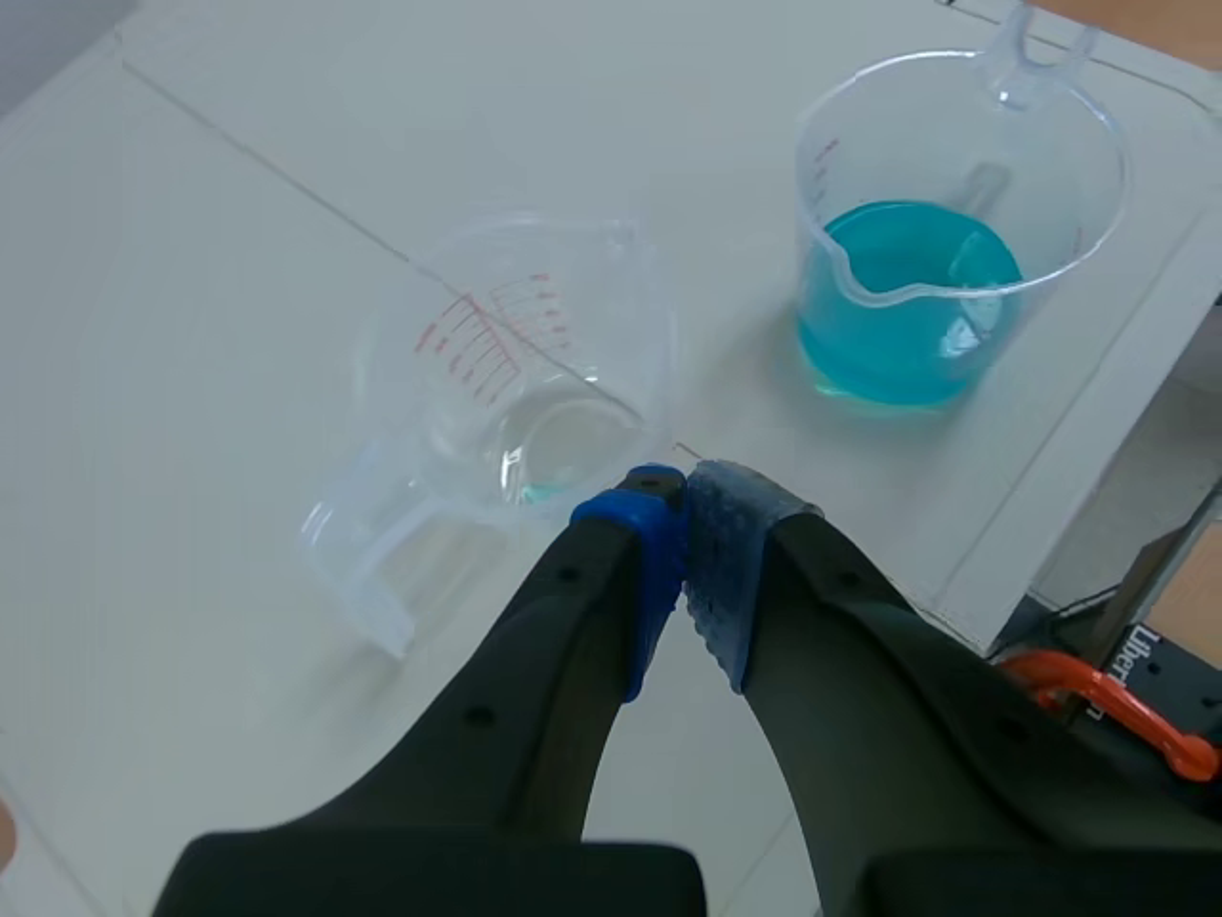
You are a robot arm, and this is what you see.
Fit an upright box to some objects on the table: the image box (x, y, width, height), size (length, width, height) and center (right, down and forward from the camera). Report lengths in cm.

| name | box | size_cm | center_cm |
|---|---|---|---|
| clear plastic measuring cup | [796, 6, 332, 399] | [9.9, 8.9, 8.1] | [11.0, -7.3, 26.0] |

